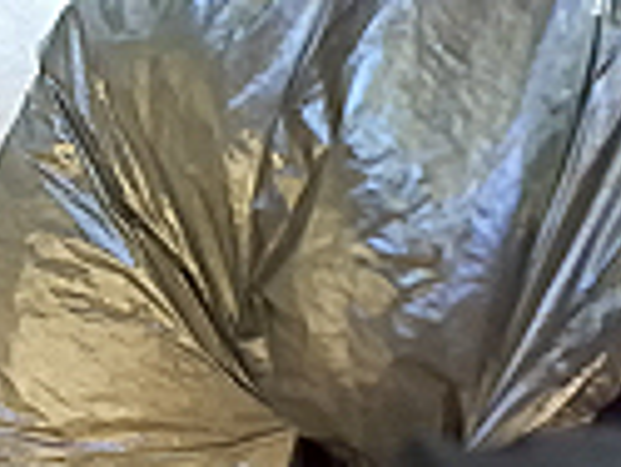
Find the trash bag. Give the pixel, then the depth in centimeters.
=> (156, 325), 13.4 centimetres
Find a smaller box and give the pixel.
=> Not in view.
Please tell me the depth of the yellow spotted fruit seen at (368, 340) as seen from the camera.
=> Yellow spotted fruit not visible.
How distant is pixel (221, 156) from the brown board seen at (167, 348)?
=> Can't see any brown board.
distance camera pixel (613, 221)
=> 14.0 centimetres.
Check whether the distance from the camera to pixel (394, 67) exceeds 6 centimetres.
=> Yep.
